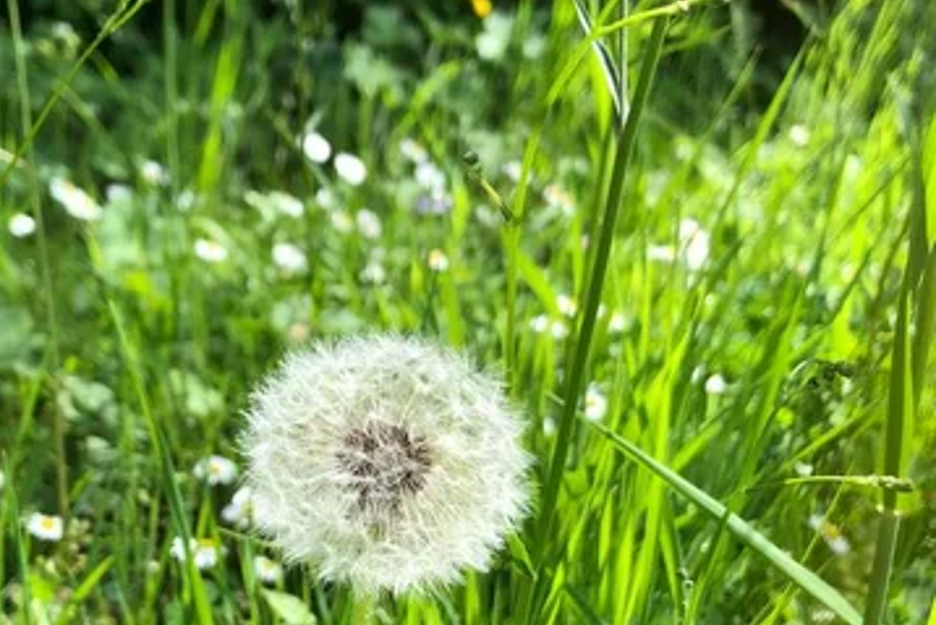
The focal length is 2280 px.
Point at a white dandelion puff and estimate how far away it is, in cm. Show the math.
Position in the image: (385, 464)
Edge pixels: (247, 430), (526, 495)
Span in the image = √((526 - 247)² + (495 - 430)²) = 286 px
True span ≈ 4.5 cm
Distance = focal length × true span / span in the image = 2280 × 4.5 / 286 = 35.9 cm
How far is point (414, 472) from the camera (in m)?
0.354
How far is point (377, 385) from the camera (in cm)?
36.6
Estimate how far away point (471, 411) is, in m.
0.369
